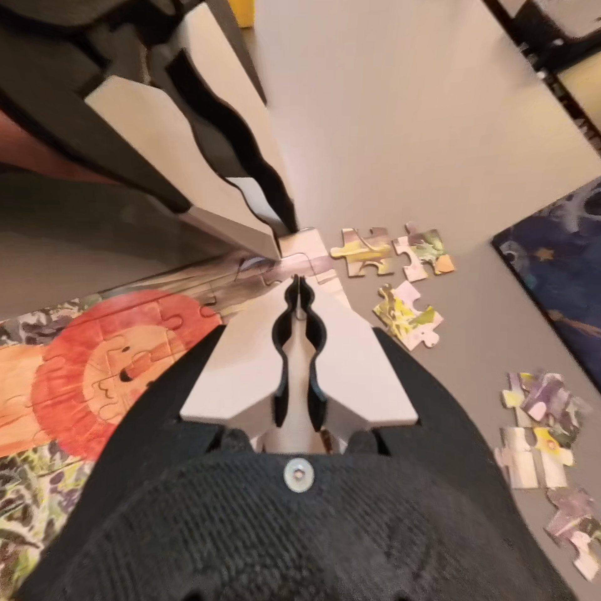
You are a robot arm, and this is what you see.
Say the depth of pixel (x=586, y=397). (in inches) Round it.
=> around 6in
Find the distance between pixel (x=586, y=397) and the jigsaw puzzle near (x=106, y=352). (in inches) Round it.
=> around 11in
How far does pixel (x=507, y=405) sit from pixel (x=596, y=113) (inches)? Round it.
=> around 11in
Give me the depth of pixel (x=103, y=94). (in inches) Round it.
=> around 3in
